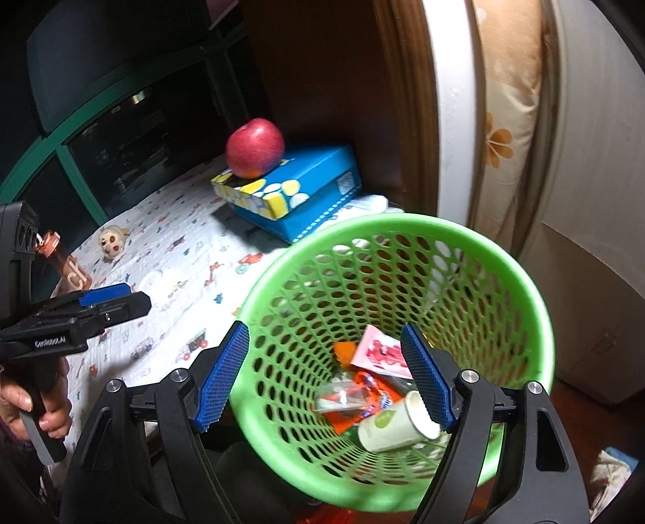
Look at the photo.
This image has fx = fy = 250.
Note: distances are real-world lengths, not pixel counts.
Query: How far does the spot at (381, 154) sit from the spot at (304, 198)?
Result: About 0.124 m apart.
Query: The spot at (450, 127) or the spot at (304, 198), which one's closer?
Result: Closer: the spot at (304, 198)
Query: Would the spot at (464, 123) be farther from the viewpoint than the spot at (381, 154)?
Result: Yes.
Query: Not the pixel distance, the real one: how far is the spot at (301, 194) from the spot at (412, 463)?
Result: It's about 0.329 m.
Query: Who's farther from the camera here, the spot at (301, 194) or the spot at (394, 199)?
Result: the spot at (394, 199)
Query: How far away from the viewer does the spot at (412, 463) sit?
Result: The camera is 0.166 m from the spot at (412, 463).
